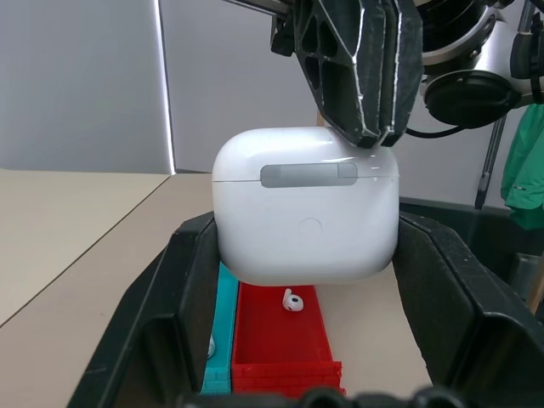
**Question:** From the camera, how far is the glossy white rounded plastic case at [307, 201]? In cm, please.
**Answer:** 8.6cm

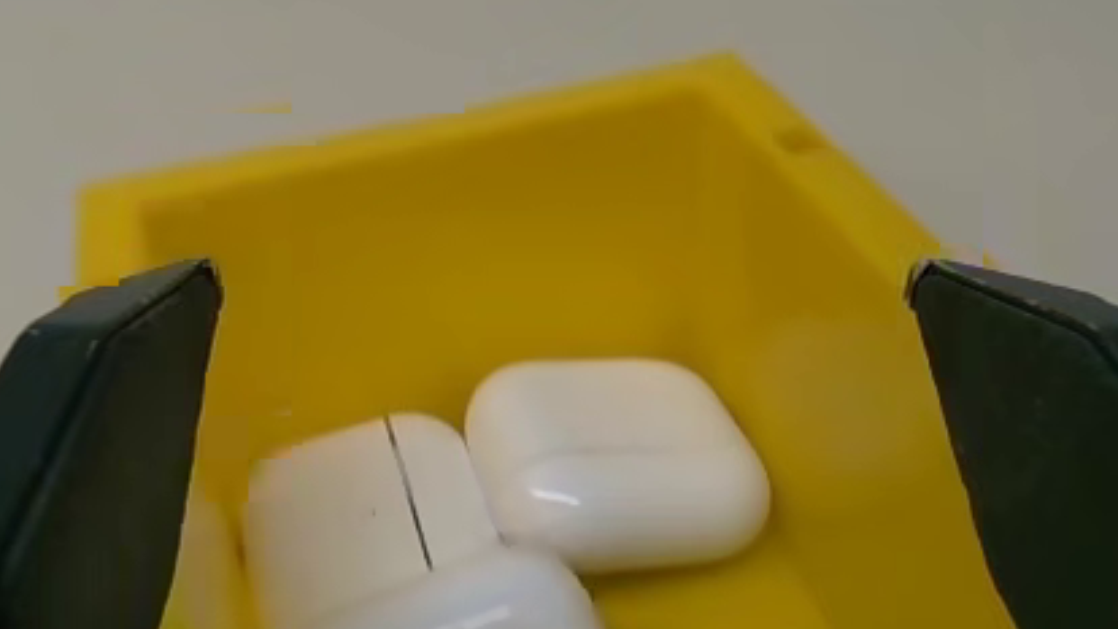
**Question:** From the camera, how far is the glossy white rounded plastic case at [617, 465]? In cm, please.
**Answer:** 19.7cm

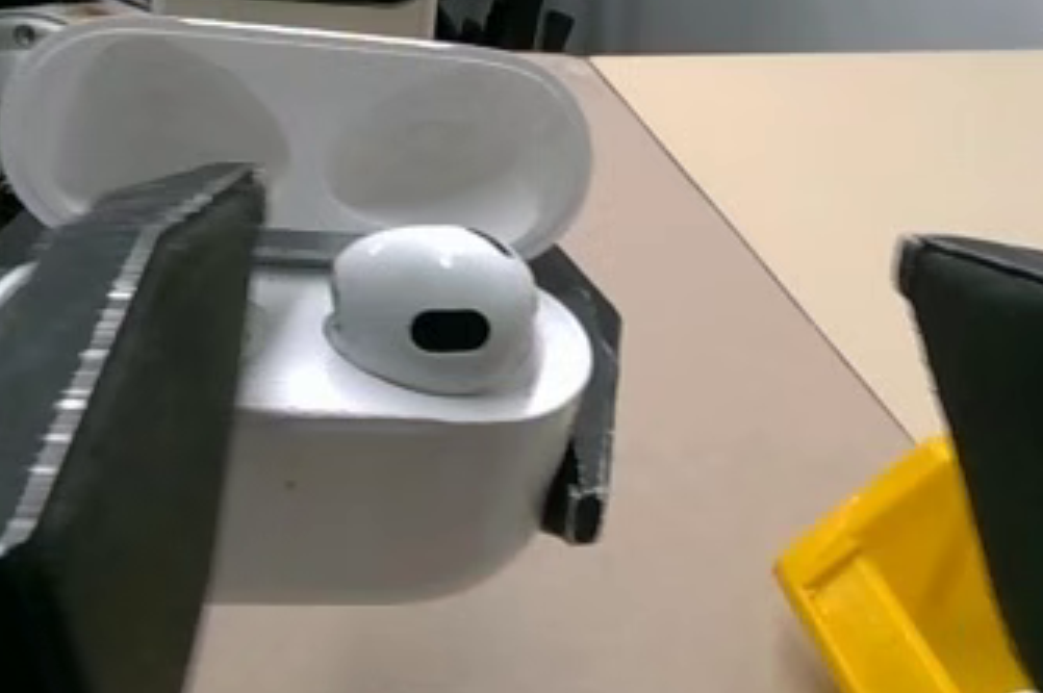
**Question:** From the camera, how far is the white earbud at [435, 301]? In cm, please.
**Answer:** 12.4cm

